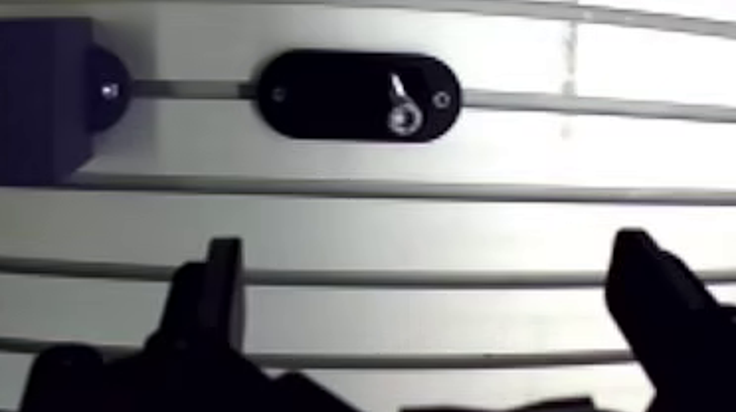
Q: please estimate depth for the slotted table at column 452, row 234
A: ~413 mm.
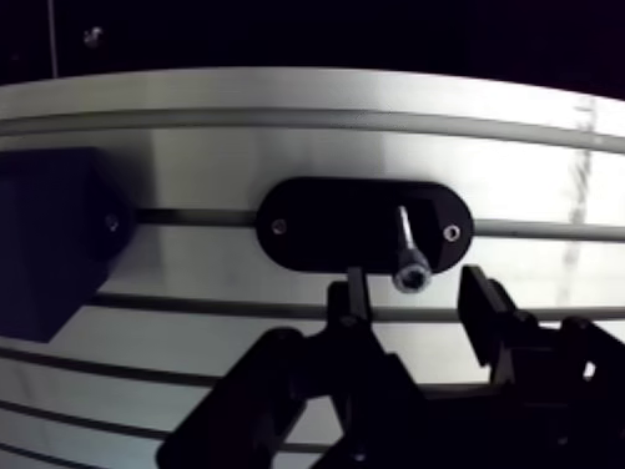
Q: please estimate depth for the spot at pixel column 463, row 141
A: ~219 mm.
